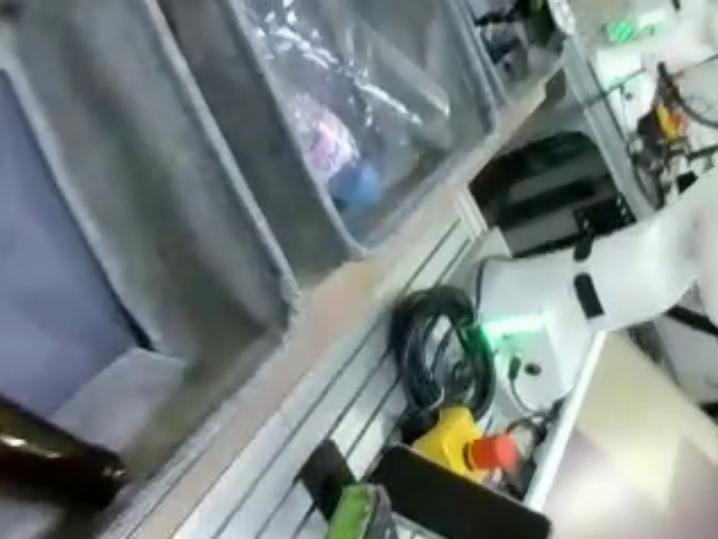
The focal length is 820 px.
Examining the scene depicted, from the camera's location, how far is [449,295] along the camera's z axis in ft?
3.023

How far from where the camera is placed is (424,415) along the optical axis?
2.798 ft

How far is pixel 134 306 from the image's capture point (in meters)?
0.420

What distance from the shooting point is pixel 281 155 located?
1.427 feet

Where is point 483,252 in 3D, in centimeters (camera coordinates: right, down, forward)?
(16.6, -2.3, 109.2)

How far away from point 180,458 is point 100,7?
0.714ft

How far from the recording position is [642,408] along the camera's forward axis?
1.200m

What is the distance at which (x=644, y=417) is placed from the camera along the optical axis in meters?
1.193

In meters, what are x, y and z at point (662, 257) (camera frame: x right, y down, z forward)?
(0.343, -0.014, 0.888)

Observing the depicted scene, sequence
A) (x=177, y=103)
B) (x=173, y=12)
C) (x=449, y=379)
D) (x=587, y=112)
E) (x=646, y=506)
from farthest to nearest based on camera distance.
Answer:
(x=587, y=112) → (x=646, y=506) → (x=449, y=379) → (x=173, y=12) → (x=177, y=103)

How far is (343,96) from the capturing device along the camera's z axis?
61.6cm

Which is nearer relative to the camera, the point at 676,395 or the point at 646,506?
the point at 646,506

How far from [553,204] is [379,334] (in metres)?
1.595

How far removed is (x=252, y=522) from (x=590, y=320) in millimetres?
499

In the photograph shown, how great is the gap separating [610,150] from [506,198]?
544 mm

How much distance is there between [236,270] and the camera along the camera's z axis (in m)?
0.410

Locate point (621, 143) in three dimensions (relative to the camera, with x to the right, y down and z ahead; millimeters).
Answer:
(637, -310, 1918)

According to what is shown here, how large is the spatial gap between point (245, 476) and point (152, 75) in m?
0.372

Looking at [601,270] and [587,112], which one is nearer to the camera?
[601,270]

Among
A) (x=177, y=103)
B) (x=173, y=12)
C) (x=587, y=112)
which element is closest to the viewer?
(x=177, y=103)

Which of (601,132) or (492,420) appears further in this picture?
(601,132)

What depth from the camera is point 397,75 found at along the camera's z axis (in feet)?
2.188

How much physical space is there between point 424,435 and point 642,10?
5.921 ft
